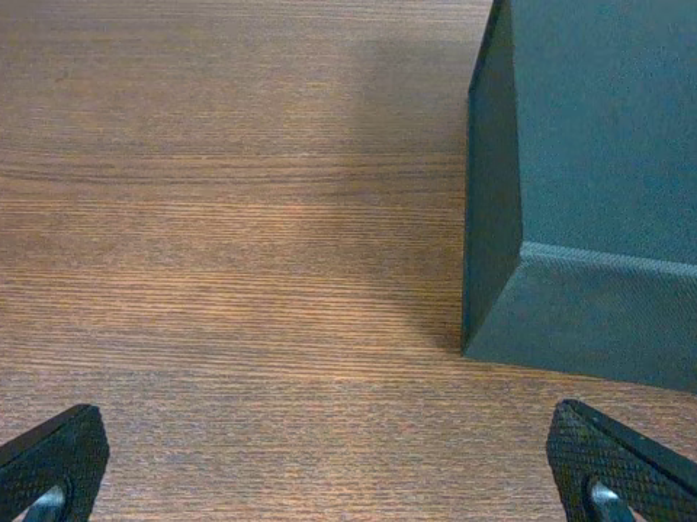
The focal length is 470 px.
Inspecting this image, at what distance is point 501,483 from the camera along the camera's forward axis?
7.23 inches

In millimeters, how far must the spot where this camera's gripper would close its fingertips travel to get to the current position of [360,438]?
104

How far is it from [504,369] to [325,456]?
3.37 inches

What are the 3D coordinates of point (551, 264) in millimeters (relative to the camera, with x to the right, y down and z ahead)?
(60, 1, 142)

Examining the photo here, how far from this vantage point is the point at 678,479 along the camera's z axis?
6.4 cm

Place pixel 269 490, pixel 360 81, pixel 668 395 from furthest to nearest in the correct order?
pixel 360 81, pixel 668 395, pixel 269 490

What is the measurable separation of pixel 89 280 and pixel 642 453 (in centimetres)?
23.2

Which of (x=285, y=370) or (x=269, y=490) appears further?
(x=285, y=370)

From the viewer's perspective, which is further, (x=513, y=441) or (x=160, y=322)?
(x=160, y=322)

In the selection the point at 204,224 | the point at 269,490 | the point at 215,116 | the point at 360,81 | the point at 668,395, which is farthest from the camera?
the point at 360,81

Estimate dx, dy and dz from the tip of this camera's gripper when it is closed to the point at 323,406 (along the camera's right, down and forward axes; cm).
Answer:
(-0.6, 2.7, 10.2)

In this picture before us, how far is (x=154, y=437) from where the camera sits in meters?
0.189

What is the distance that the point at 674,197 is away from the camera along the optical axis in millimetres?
150

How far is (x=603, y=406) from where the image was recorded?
201mm

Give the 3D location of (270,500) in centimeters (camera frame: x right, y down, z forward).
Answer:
(-3.0, 9.2, 17.8)

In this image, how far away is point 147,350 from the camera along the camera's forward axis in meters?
0.209

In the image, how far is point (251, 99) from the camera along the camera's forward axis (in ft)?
0.985

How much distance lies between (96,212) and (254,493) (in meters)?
0.168

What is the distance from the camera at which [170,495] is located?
0.178 meters

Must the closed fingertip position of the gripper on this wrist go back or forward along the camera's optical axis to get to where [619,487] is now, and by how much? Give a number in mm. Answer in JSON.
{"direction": "back", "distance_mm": 20}

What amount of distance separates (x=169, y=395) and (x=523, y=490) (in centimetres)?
14.8

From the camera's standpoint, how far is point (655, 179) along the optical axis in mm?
154

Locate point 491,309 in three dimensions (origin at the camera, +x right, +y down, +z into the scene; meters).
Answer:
(0.051, 0.017, 0.170)

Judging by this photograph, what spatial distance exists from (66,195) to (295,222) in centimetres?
13.0

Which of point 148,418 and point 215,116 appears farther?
point 215,116

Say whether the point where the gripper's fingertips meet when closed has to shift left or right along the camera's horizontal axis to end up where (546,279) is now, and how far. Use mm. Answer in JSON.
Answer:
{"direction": "right", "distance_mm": 66}

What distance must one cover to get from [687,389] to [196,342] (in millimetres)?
211
